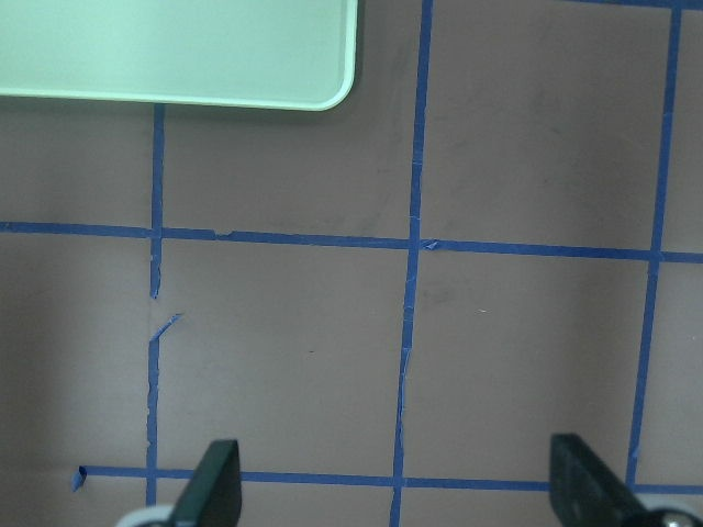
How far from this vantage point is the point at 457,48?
1.538ft

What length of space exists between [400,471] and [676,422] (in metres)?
0.284

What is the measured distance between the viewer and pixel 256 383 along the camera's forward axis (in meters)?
0.496

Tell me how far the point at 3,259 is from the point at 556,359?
537 millimetres

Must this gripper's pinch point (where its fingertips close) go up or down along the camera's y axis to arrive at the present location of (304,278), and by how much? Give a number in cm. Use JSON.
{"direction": "up", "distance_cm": 4.5}

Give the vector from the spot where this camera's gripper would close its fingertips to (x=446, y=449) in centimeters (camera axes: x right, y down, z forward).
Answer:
(8.1, 12.7, 34.9)

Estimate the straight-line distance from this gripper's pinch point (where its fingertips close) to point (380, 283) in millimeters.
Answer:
332

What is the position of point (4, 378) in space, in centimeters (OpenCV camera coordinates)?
(-33.4, 10.8, 48.7)

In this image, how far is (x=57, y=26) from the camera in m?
0.454

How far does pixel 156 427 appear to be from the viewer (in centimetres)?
49.8

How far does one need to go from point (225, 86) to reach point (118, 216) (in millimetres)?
157

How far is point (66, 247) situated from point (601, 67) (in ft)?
1.729

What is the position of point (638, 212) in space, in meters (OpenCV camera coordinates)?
(0.275, -0.051, 0.490)

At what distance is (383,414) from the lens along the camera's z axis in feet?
1.654

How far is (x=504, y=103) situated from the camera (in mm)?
475

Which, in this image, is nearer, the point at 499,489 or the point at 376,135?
the point at 376,135

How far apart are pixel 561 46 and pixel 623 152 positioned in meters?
0.115

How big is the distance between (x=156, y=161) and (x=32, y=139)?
11.4 cm

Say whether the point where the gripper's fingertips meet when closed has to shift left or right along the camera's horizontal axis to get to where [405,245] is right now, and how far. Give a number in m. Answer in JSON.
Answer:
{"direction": "right", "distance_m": 0.038}

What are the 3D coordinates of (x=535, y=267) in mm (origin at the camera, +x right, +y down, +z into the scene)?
(176, 2, 493)

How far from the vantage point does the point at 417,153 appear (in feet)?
1.568

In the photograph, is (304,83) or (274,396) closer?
(304,83)

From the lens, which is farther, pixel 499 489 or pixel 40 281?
pixel 499 489

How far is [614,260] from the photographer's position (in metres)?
0.495

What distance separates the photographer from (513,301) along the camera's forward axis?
49.6 cm
